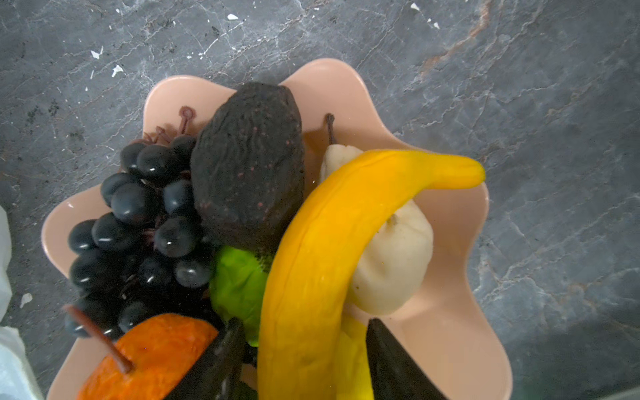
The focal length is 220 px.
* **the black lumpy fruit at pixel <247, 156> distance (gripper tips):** 7.0 centimeters
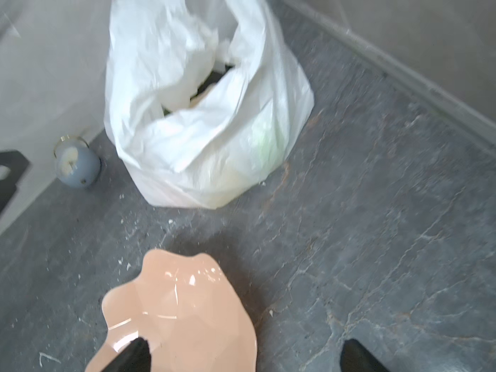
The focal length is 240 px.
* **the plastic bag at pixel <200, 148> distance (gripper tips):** 15.9 centimeters
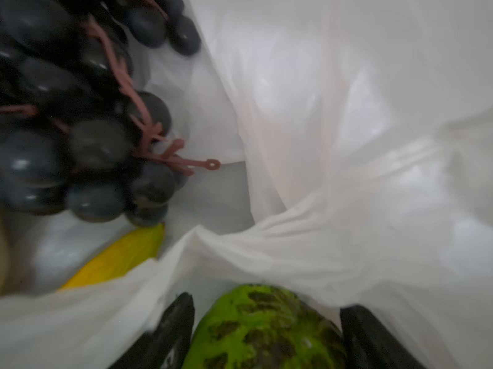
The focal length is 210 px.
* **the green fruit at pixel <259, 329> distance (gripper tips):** 2.7 centimeters
